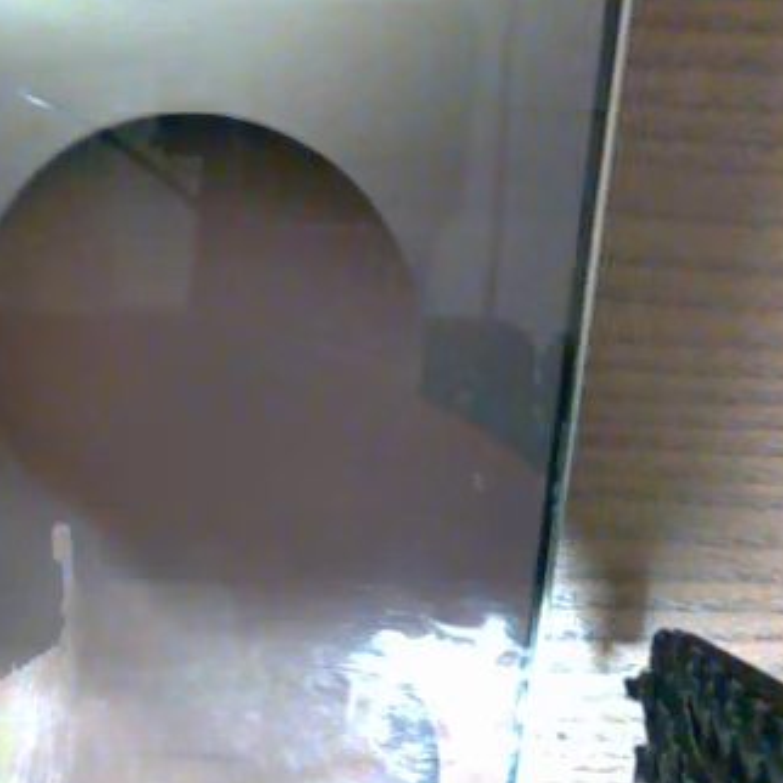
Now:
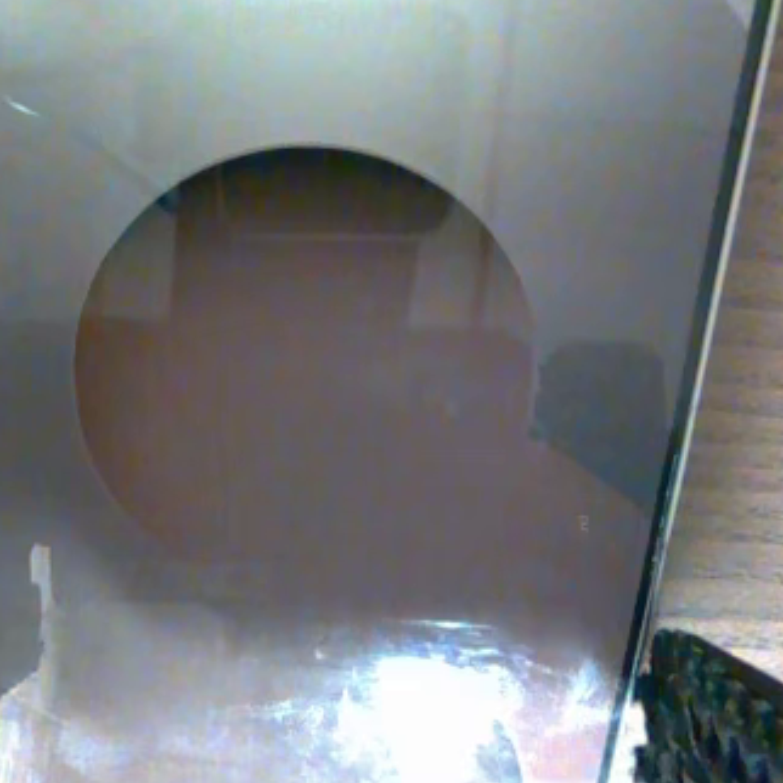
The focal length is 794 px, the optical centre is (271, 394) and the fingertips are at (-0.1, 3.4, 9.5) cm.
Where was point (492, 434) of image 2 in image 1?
[392, 397]
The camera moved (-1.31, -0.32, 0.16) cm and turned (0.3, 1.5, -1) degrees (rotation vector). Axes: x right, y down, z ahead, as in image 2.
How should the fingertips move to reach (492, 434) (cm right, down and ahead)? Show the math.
Same point in image 1: (392, 397)
Lens distortion: small
Without the rotation = (392, 397) rotated by (-0.3, -1.5, 1) degrees = (371, 403)
Disparity in x = 371 - 492 = -121 px
Pixels from centre = 371 - 271 = 100 px
Depth = (focal length * move right - pixels from centre * move ahead) / disparity = (794 * (-1.31) - 100 * 0.16) / (-121) = (-1040.14 - 16) / (-121) = -1056.14 / (-121) = 8.7 cm
Right of the camera = (x - centre x) * depth / focal length = (492 - 271) * 8.7 / 794 = 2.4 cm
Down from the camera = (y - centre y) * depth / focal length = (434 - 394) * 8.7 / 794 = 0.4 cm
From the fingertips = (right, down, depth) - fingertips = (2.4, 0.4, 8.7) - (-0.1, 3.4, 9.5) = (2.5, -3.0, -0.8) cm
Would closing now pinch that exact spot? no
